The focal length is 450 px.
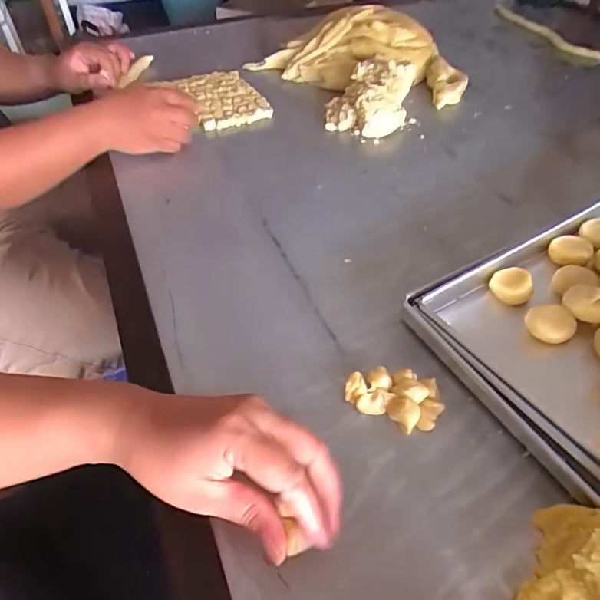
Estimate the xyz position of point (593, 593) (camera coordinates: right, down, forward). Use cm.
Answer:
(16.8, 16.8, 25.7)

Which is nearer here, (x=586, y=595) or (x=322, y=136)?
(x=586, y=595)

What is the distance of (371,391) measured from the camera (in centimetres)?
38.2

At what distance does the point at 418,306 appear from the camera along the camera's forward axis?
0.420m

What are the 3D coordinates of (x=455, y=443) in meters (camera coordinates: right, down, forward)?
(0.127, 0.117, 0.367)

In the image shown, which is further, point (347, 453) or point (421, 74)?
point (421, 74)

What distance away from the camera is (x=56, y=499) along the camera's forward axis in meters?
0.412

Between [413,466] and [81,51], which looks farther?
[81,51]

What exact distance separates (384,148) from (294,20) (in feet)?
2.059

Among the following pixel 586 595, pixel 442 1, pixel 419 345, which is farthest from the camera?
pixel 442 1

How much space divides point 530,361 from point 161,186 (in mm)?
495

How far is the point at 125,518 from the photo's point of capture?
41.7 cm

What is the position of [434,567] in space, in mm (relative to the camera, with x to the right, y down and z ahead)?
(93, 184, 310)

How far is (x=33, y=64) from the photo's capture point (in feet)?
2.328

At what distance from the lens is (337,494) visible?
28.5 centimetres

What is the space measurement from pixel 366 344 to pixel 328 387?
63mm

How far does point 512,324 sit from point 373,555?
0.246 m

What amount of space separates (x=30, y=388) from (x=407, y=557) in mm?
286

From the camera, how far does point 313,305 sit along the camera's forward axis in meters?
0.469

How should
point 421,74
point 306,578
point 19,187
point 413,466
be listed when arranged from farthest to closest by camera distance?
point 421,74, point 19,187, point 413,466, point 306,578

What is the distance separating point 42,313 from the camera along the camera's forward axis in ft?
2.021

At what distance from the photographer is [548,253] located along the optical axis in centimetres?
47.6

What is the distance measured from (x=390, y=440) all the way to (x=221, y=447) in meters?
0.165
